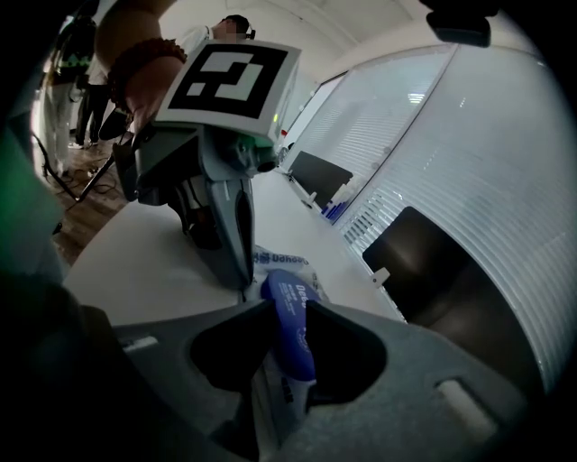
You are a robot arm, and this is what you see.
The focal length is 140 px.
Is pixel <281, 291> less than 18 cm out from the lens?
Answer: yep
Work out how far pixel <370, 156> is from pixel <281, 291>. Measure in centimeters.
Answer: ~70.5 cm
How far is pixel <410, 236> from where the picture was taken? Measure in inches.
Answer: ~12.5 in
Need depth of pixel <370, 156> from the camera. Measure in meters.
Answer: ~0.542 m
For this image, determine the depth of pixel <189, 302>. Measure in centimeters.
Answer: ~9.8 cm
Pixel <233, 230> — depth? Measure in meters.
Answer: ~0.116 m
